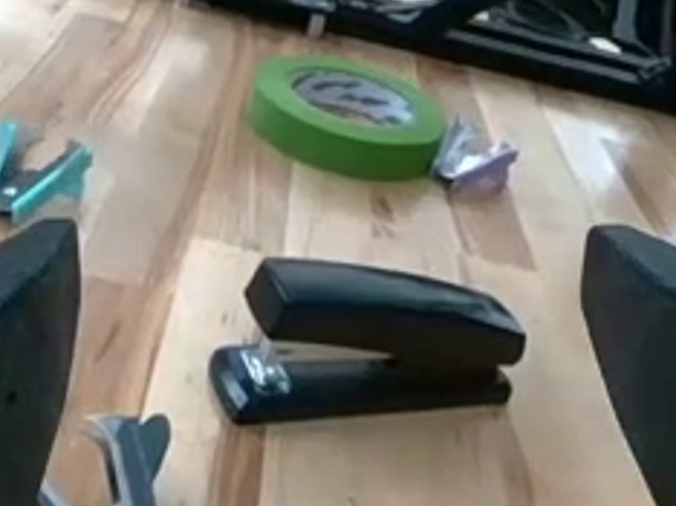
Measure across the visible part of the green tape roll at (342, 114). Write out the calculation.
Real size ≈ 11.5 cm
Edges: (251, 90), (437, 143)
Size in pixels = √((437 - 251)² + (143 - 90)²) = 193 px
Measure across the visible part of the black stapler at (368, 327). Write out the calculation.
Real size ≈ 5.7 cm
Edges: (368, 267), (368, 414)
Size in pixels = 414 - 267 = 147 px
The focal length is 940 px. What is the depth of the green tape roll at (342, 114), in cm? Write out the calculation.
Depth = focal length × real size / size in pixels = 940 × 11.5 / 193 = 56.0 cm
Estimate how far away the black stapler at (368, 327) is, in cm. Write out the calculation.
Depth = focal length × real size / size in pixels = 940 × 5.7 / 147 = 36.4 cm
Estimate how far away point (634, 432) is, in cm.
9.6
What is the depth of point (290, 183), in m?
0.512
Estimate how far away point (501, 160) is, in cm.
56.6
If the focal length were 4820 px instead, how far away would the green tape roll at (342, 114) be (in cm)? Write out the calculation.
Depth = focal length × real size / size in pixels = 4820 × 11.5 / 193 = 287.2 cm
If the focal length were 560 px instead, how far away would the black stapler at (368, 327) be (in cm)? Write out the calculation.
Depth = focal length × real size / size in pixels = 560 × 5.7 / 147 = 21.7 cm
